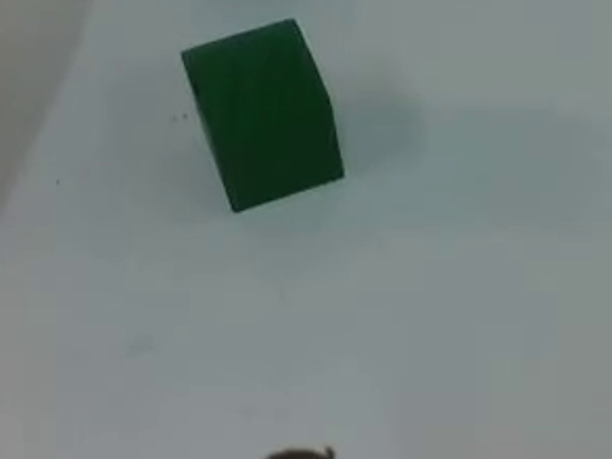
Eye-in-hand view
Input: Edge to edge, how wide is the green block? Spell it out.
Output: Five centimetres
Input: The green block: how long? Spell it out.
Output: Seven centimetres
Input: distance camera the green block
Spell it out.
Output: Forty-nine centimetres
